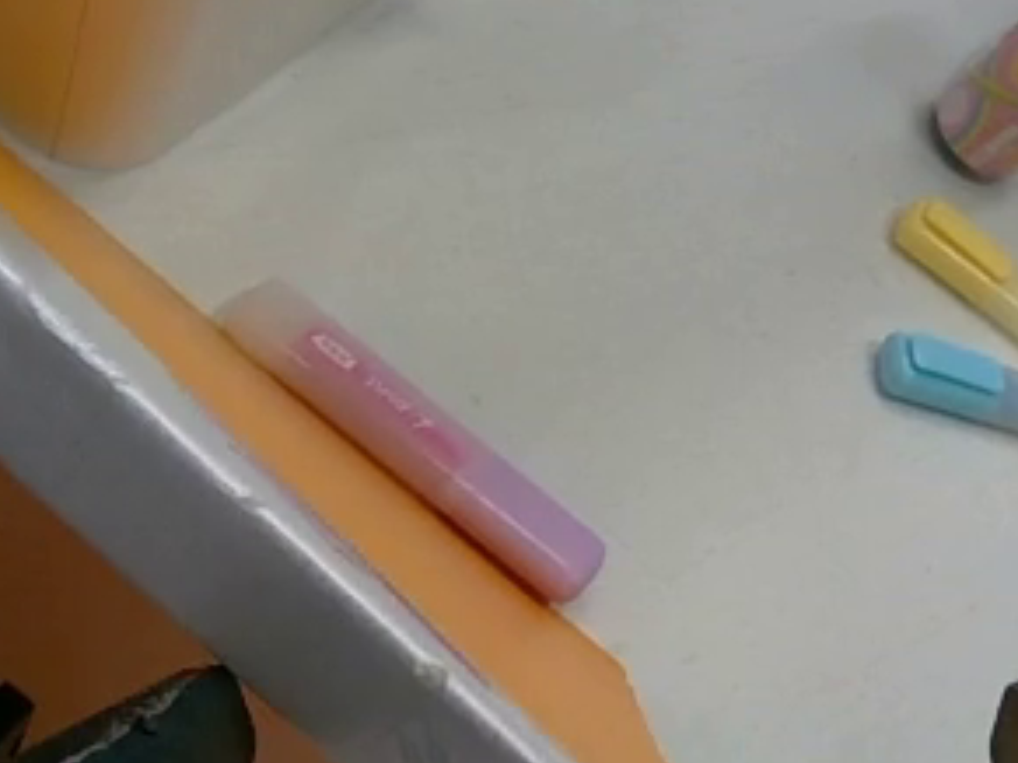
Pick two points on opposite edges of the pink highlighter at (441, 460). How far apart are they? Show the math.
Real size ~ 12.1 cm
Edge pixels: (240, 294), (585, 580)
Apparent size = sqrt((585 - 240)**2 + (580 - 294)**2) = 448 px
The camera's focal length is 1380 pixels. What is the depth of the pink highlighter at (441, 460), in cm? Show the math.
Depth = focal length * real size / apparent size = 1380 * 12.1 / 448 = 37.3 cm
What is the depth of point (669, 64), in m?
0.50
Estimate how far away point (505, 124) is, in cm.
44.7
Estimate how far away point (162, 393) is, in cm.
12.9
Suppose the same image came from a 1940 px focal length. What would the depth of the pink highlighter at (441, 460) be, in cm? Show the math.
Depth = focal length * real size / apparent size = 1940 * 12.1 / 448 = 52.4 cm
